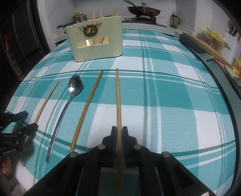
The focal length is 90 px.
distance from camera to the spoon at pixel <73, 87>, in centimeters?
Around 16.8 cm.
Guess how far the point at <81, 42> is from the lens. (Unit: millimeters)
Around 202 mm.
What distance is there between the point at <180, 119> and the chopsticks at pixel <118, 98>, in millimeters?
Around 115 mm.
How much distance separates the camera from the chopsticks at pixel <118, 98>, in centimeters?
Around 16.1 cm.
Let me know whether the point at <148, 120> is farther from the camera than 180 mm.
No.
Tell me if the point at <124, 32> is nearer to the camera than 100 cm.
Yes.
